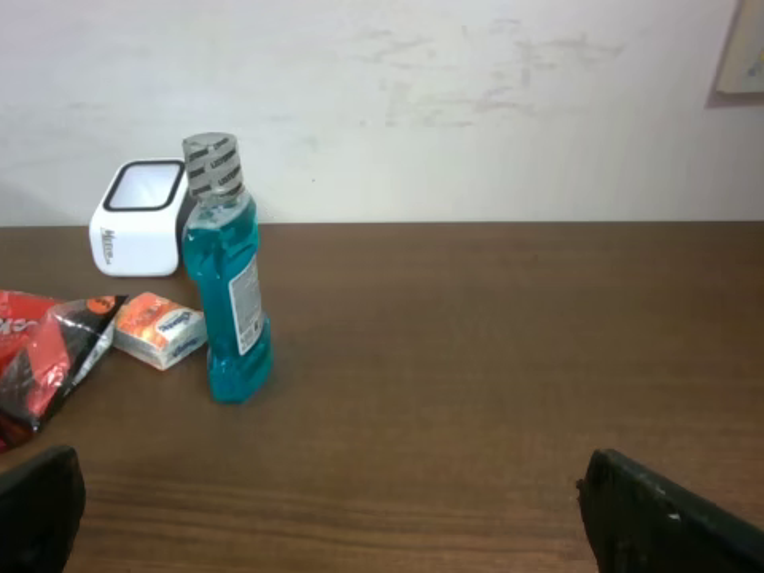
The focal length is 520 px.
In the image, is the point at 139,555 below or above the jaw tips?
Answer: Below
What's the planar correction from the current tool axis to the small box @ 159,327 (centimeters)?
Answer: 13.2 centimeters to the left, 12.3 centimeters down
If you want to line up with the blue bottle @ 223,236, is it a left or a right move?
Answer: Left
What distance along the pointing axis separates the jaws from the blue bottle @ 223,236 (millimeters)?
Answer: 210 millimeters
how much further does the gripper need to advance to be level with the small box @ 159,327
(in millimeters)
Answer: 274 millimeters
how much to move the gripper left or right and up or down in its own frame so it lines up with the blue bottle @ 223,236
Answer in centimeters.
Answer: 6.2 centimeters to the left, 2.7 centimeters down
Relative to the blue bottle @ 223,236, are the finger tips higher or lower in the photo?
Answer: Lower
